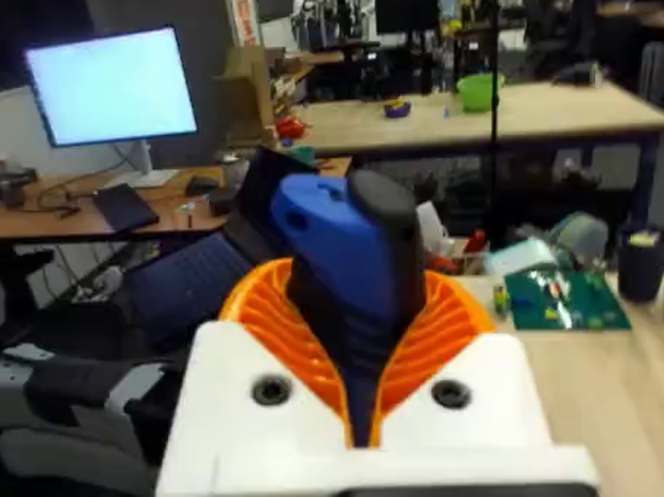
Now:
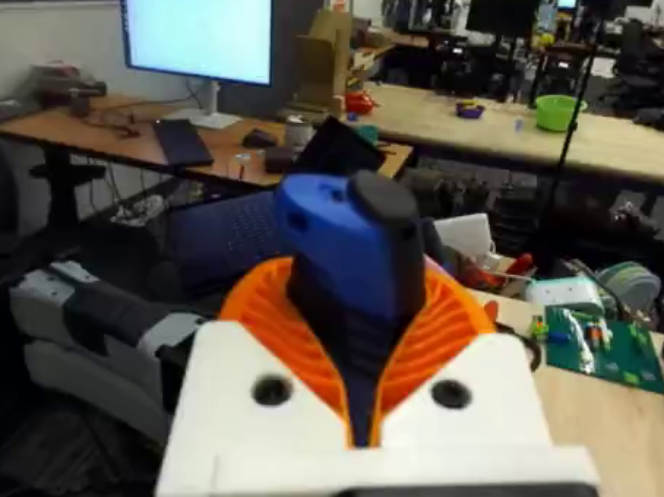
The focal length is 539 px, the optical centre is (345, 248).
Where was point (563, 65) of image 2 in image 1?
[473, 46]
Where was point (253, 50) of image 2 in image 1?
[173, 102]
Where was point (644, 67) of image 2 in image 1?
[552, 31]
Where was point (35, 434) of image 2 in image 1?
out of view
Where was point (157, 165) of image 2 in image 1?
[103, 235]
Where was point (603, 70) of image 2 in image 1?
[515, 42]
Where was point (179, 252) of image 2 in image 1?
[140, 314]
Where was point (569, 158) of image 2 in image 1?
[502, 131]
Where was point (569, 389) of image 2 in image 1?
[540, 347]
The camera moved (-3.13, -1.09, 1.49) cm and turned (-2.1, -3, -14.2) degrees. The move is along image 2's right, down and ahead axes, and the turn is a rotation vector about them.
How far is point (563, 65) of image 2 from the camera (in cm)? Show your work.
Same point in image 1: (473, 46)
Lens distortion: small
Without the rotation = (473, 46) rotated by (2.1, 3, 14.2) degrees = (555, 62)
Parallax in x = 555 - 563 = -8 px, too small to triangulate
Depth ≈ 361.1 cm
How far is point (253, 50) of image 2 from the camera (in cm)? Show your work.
Same point in image 1: (173, 102)
Lens distortion: small
Without the rotation = (173, 102) rotated by (2.1, 3, 14.2) degrees = (245, 48)
Parallax in x = 245 - 253 = -8 px, too small to triangulate
Depth ≈ 184.1 cm
